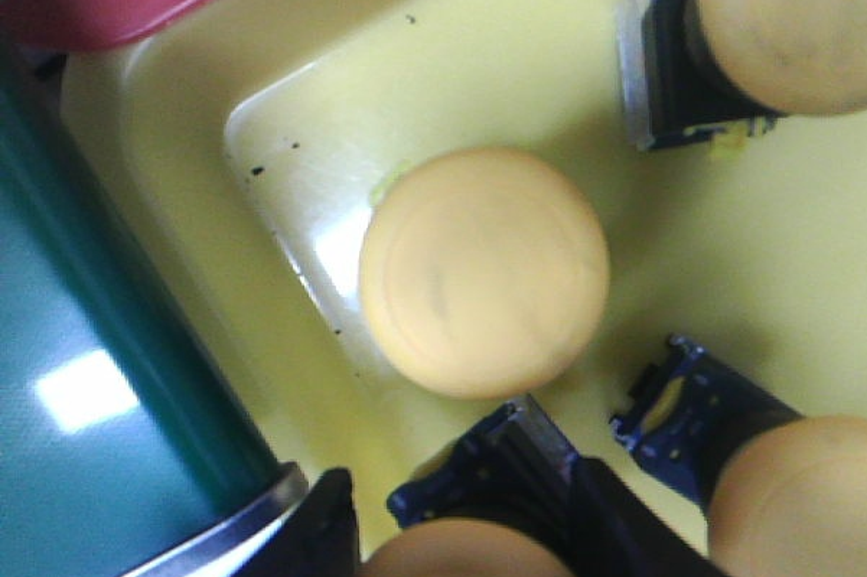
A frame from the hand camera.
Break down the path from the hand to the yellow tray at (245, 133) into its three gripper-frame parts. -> Left by 5.6 centimetres, then up by 5.4 centimetres, then forward by 8.2 centimetres.
